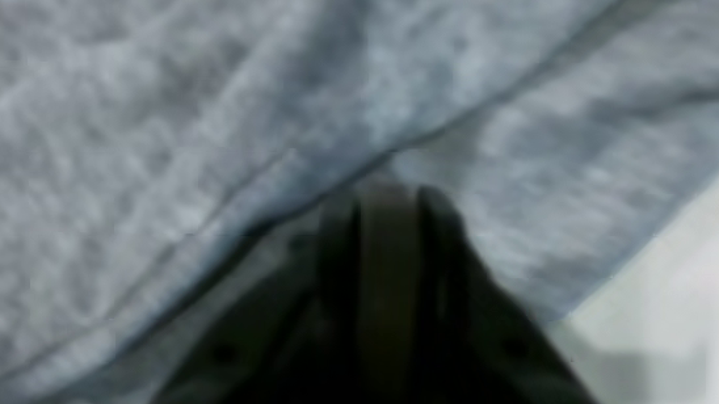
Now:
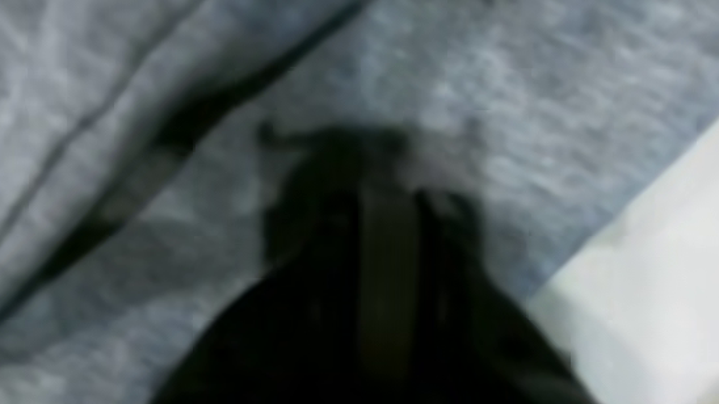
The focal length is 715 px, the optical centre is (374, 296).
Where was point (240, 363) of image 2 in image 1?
on the gripper
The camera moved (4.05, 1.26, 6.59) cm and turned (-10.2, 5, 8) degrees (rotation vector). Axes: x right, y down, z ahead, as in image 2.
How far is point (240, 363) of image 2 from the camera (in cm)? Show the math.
In image 1: it moves with the camera, so can't triangulate
Depth ≈ 8.4 cm
